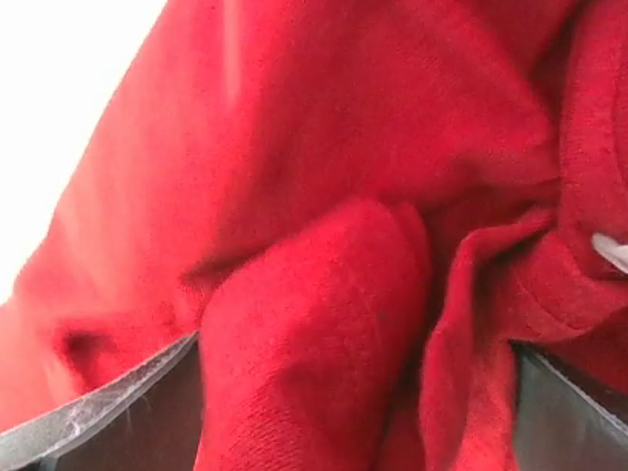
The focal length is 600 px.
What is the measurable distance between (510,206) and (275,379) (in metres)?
0.057

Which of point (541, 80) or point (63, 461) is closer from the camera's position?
point (63, 461)

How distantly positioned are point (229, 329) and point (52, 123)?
9.8cm

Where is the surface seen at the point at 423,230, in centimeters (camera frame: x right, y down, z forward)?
(2.3, -0.1, 12.2)

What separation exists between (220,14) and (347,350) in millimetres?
68

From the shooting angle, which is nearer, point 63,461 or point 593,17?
point 63,461

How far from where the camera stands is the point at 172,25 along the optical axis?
124 mm

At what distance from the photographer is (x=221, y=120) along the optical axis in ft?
0.392

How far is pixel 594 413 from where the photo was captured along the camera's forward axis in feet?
0.291

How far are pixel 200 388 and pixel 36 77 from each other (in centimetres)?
10.2

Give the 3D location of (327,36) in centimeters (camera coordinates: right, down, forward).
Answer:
(0.3, -3.6, 10.9)

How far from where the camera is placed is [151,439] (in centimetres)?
10.9

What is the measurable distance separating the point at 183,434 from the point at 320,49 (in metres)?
0.084

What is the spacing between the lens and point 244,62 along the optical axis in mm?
112

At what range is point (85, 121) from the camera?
0.574 feet

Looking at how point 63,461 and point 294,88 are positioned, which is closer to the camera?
point 63,461

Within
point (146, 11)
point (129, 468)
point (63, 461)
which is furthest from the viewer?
point (146, 11)

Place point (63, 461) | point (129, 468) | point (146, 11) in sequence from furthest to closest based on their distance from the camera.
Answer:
1. point (146, 11)
2. point (129, 468)
3. point (63, 461)

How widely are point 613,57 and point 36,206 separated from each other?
0.552ft

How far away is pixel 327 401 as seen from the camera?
4.39 inches

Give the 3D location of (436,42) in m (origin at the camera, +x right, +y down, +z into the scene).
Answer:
(0.022, -0.034, 0.107)

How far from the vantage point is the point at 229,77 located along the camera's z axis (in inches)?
4.57

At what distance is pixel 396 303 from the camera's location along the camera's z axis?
0.382 ft
